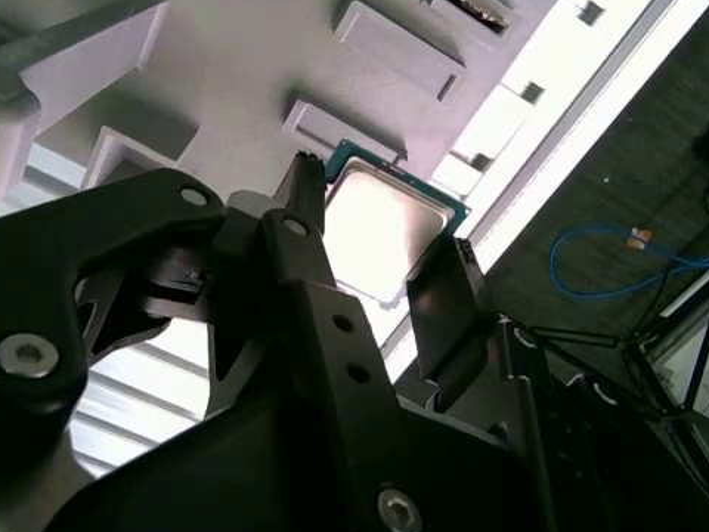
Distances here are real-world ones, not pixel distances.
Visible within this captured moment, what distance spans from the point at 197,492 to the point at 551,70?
0.843 feet

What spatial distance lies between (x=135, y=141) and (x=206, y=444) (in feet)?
0.655

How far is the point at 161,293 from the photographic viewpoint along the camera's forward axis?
0.350 ft

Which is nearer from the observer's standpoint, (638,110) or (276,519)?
(276,519)

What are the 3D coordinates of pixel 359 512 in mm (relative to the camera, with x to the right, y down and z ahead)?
(1, 26, 61)

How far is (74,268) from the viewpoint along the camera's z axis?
78mm

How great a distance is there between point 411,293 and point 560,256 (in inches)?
48.60

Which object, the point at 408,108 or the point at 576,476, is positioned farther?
the point at 408,108

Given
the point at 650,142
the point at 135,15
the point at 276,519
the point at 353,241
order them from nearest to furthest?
the point at 276,519 → the point at 353,241 → the point at 135,15 → the point at 650,142

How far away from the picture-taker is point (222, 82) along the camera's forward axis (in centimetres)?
26.3

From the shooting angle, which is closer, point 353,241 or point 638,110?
point 353,241

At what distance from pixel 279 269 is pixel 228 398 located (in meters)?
0.024

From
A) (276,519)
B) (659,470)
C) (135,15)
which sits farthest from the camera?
(135,15)

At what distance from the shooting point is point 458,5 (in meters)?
0.226

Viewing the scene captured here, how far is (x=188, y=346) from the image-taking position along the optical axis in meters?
0.354

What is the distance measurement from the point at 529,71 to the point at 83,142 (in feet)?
0.701

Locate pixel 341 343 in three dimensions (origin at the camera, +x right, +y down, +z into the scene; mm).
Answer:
(-2, 11, 83)

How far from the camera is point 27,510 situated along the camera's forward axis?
5.9cm

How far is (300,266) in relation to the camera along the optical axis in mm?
99

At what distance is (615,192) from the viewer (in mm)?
1227

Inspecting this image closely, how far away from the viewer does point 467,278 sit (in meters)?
0.139

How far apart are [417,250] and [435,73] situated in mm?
127

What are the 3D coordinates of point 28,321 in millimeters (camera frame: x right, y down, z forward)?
(-39, 7, 67)
